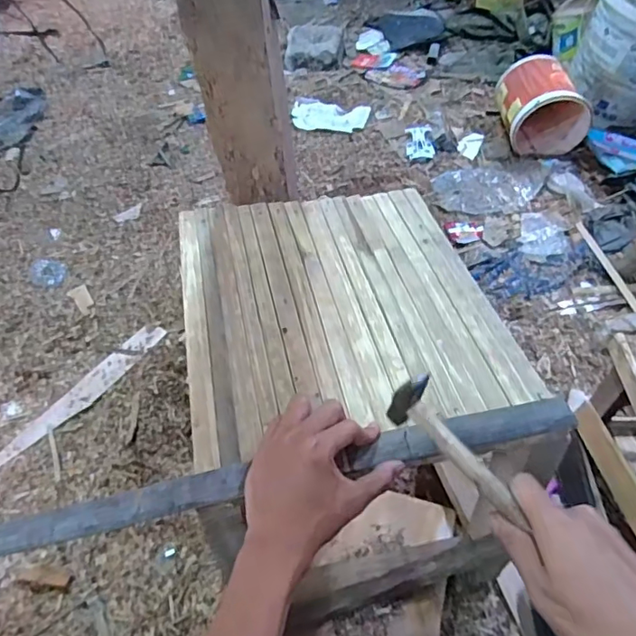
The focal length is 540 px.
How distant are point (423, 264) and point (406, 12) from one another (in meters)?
1.545

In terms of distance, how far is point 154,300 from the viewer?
1080mm

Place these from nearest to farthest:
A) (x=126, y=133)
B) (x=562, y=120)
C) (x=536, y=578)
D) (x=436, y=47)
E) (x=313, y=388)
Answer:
1. (x=536, y=578)
2. (x=313, y=388)
3. (x=562, y=120)
4. (x=126, y=133)
5. (x=436, y=47)

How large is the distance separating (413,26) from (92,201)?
3.903ft

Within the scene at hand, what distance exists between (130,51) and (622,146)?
1.514m

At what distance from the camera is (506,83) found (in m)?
1.285

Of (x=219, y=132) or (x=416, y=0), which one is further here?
(x=416, y=0)

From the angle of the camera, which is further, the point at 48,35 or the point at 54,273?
the point at 48,35

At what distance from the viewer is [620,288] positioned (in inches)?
41.68

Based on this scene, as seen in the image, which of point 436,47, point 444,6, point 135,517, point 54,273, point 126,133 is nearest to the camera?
point 135,517

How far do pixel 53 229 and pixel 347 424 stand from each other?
105.6 centimetres

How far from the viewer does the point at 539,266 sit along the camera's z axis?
1104mm

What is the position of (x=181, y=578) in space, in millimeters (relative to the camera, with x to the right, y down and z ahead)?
(-182, 343, 736)

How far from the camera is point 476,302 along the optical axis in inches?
23.42

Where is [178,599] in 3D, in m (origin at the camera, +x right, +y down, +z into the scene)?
(-0.181, 0.363, 0.722)

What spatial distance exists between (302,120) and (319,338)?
1039 mm

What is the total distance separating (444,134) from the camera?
135.5cm

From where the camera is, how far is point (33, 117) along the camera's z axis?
1469 millimetres

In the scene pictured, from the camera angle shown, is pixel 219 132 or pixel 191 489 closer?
pixel 191 489

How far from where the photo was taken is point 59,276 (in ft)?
3.715

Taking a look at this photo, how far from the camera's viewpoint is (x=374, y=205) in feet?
2.383

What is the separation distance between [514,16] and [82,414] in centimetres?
162.8

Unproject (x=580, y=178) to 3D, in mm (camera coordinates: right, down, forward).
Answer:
(628, -335, 1276)
